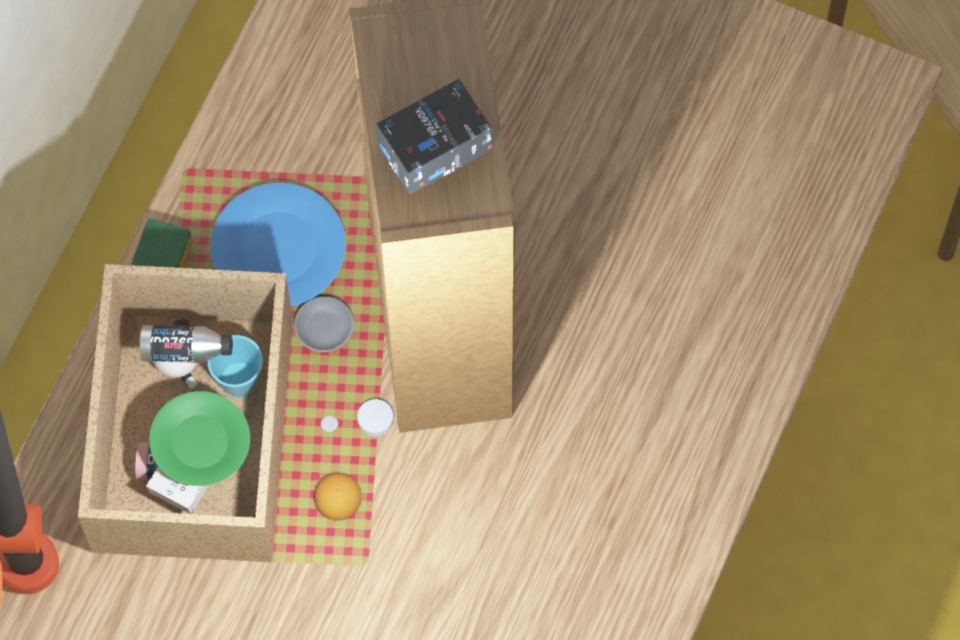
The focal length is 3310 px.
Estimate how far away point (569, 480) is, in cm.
479.4
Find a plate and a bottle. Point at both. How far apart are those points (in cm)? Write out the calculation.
Plate: pixel (281, 237), depth ~ 492.9 cm
Bottle: pixel (182, 344), depth ~ 473.4 cm
Difference in the image plane ~ 20.5 cm
Depth difference = 492.9 - 473.4 = 19.5 cm
Distance = sqrt(difference in the image plane**2 + depth difference**2) = sqrt(20.5**2 + 19.5**2) = 28.3 cm
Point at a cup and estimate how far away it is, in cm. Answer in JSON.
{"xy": [238, 367], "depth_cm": 485.2}
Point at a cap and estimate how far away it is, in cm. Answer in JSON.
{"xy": [375, 418], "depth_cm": 481.1}
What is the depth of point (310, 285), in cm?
489.3
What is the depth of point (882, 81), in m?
5.019
